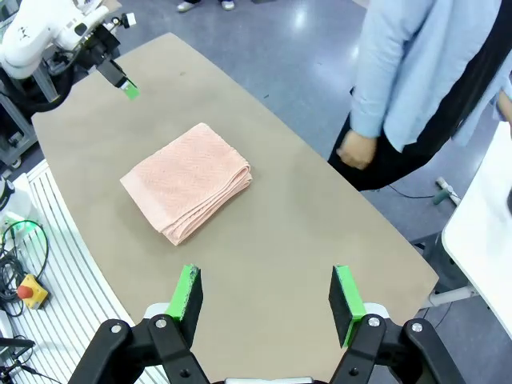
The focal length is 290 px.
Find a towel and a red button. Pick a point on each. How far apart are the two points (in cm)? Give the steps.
Towel: pixel (188, 182), depth ≈ 62.6 cm
Red button: pixel (28, 292), depth ≈ 58.6 cm
Offset across the image ≈ 56.1 cm
Depth offset = 62.6 − 58.6 = 4.0 cm
Straight-line distance = √(offset across the image² + depth offset²) = √(56.1² + 4.0²) = 56.2 cm
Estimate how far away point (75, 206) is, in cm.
63.4
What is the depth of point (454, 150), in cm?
189.6
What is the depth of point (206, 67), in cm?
85.0
